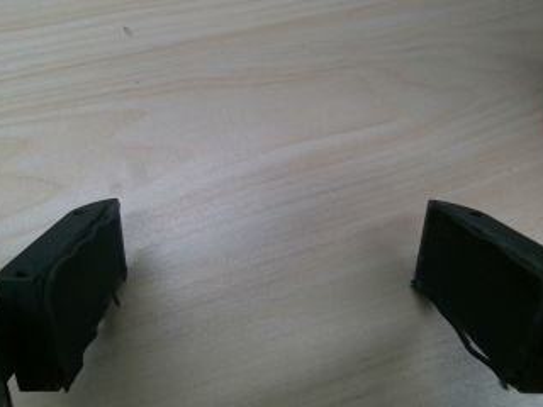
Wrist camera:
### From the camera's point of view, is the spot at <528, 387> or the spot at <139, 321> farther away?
the spot at <139, 321>

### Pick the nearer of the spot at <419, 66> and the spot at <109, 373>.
the spot at <109, 373>

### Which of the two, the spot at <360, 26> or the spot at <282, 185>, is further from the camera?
the spot at <360, 26>

